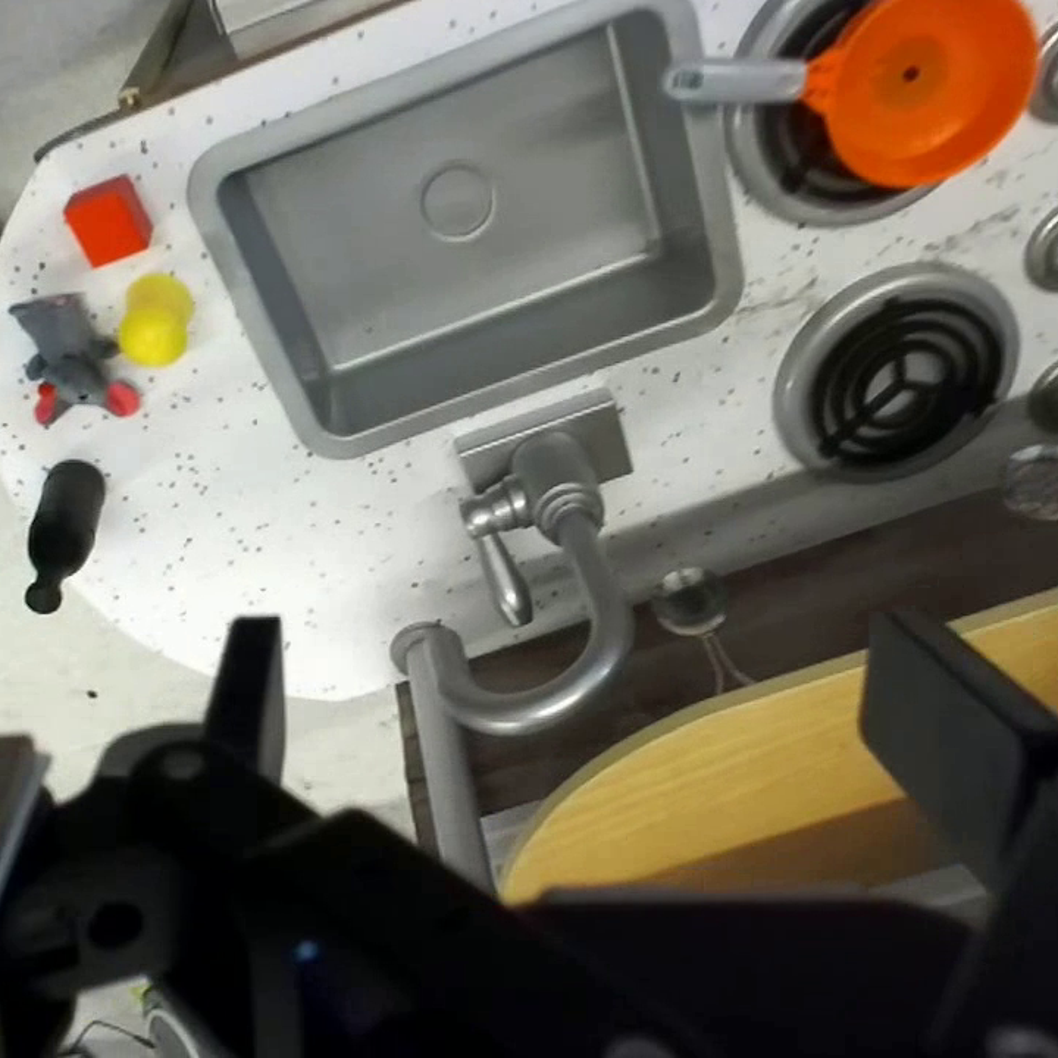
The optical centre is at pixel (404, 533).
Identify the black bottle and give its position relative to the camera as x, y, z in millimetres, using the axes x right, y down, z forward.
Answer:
(-166, 1, 540)
